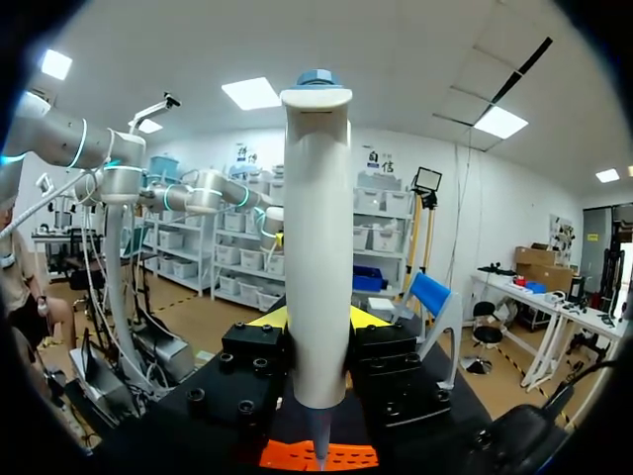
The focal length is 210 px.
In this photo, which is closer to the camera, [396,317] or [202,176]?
[396,317]

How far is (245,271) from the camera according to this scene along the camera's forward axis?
2361mm

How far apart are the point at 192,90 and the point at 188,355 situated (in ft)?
9.140

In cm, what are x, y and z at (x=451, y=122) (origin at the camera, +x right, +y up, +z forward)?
(165.2, 137.4, 199.6)

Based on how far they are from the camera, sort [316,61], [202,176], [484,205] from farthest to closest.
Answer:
[484,205] > [316,61] > [202,176]

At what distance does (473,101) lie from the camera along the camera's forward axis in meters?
1.445

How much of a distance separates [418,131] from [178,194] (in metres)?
2.913

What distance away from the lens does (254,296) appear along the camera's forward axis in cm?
232.5

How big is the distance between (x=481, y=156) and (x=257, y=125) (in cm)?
359.7

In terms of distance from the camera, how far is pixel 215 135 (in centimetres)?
310.0

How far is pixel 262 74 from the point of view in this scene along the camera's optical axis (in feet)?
5.503

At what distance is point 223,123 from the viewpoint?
2.817 metres

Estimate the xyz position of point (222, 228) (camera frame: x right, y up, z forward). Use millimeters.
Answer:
(-1376, 40, 2684)

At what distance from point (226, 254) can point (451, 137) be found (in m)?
3.481

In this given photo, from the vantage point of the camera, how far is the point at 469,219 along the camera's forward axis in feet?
8.034

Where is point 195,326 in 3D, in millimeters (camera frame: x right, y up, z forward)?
(-1287, -976, 1698)

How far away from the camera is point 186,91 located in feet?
5.839

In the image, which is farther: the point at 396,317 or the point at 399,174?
the point at 399,174

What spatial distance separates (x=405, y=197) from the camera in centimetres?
207.4

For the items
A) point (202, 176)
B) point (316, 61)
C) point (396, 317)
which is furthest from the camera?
point (316, 61)

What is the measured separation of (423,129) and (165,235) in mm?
4135

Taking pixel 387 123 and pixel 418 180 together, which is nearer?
pixel 418 180

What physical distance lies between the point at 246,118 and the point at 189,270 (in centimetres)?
251.2
